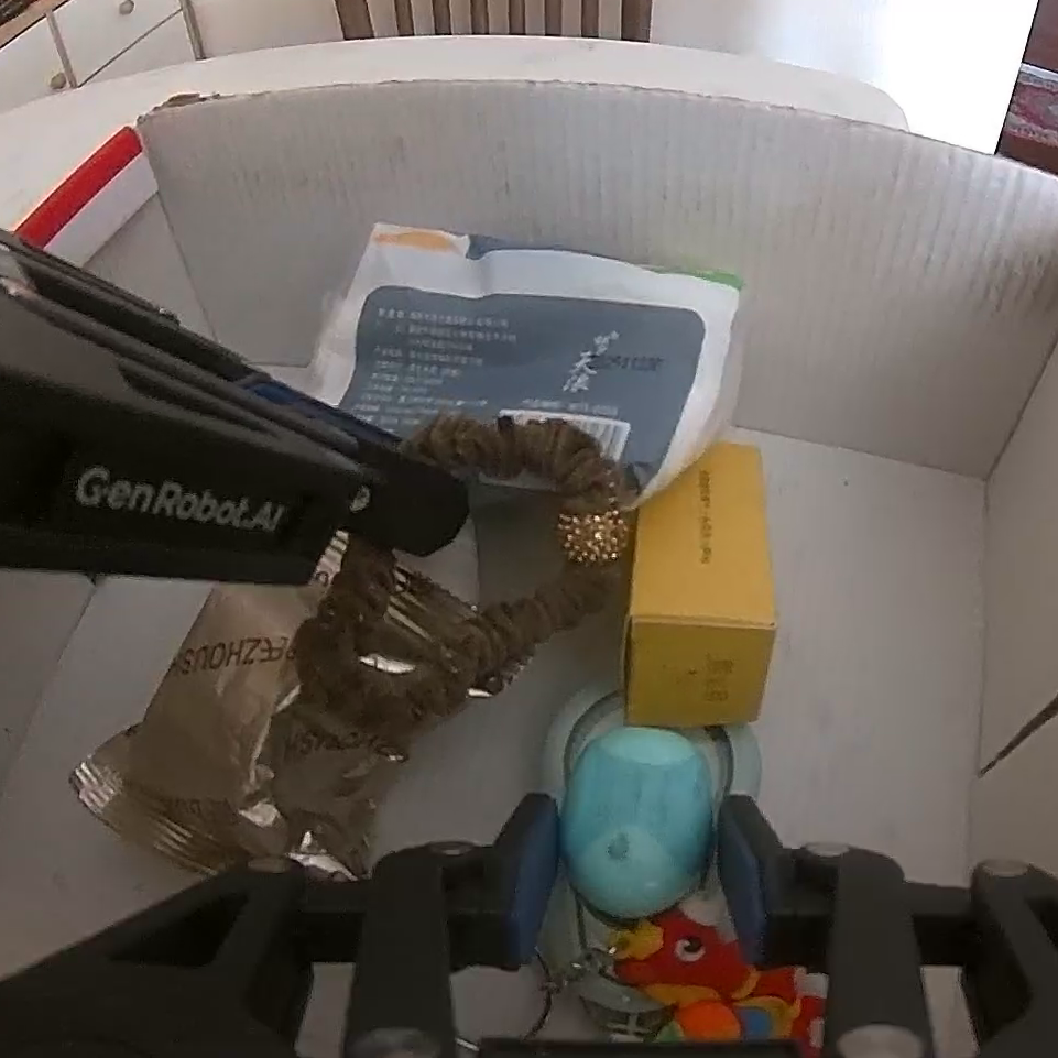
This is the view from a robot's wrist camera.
Which horizontal direction does the yellow carton @ 699,643 take toward the cardboard box @ 962,410 in this image, right or left?
right
Would a 5.8 centimetres gap between the fingers be wide enough for the yellow carton @ 699,643? Write 1 for yes and 0 for no.
1
For moving the yellow carton @ 699,643 to the cardboard box @ 962,410, state the direction in the image: up or down.
up
